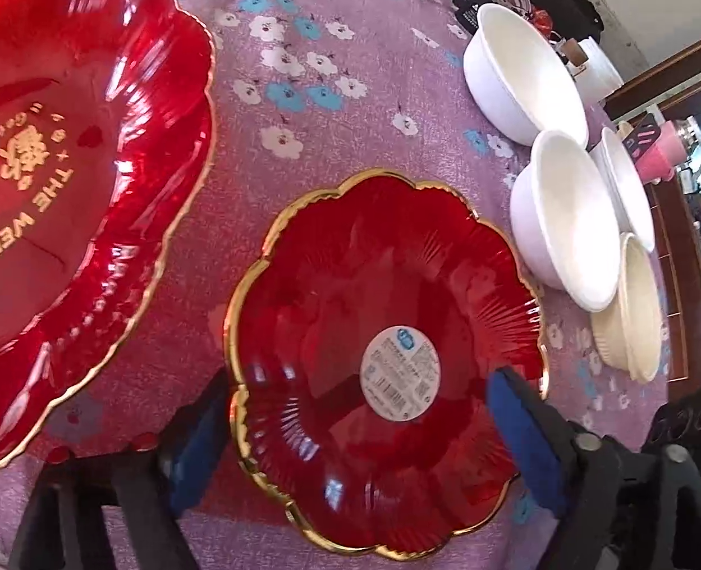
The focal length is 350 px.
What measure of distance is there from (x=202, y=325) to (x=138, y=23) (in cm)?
12.7

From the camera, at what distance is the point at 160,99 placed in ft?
0.31

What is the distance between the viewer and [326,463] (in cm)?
11.1

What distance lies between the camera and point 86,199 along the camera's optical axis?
0.10 metres

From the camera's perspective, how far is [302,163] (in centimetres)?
15.4

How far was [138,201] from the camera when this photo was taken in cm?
8.9

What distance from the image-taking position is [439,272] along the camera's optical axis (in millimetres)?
157

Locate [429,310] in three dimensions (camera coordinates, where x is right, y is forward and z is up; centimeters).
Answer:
(3.6, 15.7, -1.2)

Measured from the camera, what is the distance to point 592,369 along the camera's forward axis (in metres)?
0.24

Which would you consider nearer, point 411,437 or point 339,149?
point 411,437

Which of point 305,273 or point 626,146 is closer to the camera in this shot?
point 305,273

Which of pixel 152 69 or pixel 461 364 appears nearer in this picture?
pixel 152 69

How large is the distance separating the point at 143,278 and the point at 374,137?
0.487 ft

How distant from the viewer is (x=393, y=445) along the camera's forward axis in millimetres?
132

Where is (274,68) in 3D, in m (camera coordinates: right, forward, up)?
(-0.043, 0.159, 0.118)

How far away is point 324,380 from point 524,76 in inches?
12.96

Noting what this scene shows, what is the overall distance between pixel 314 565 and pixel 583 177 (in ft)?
1.02
